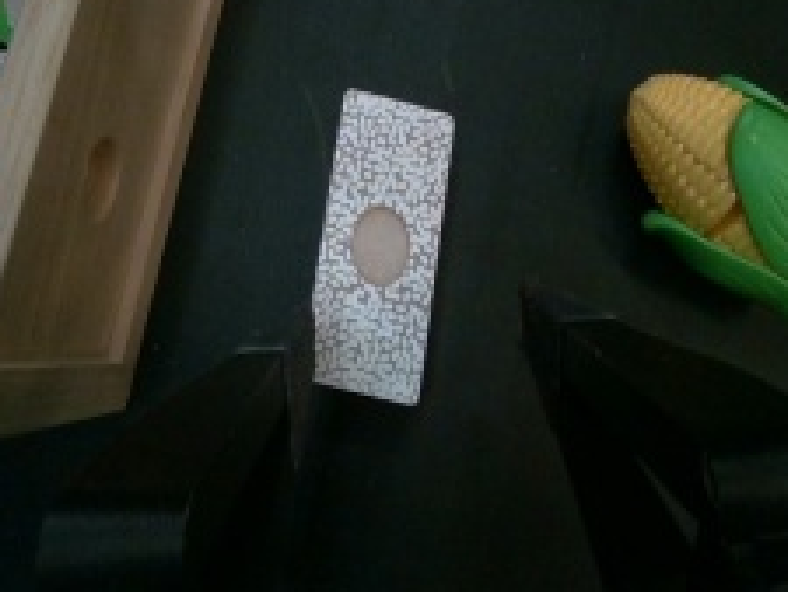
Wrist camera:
Prompt: the white speckled card how wide
[centimeters]
Response: 3.6

Prompt: Depth to the wooden box, please. [centimeters]
Response: 15.0

Prompt: Could you estimate how far the toy corn is from the camera? [centimeters]
Response: 16.5

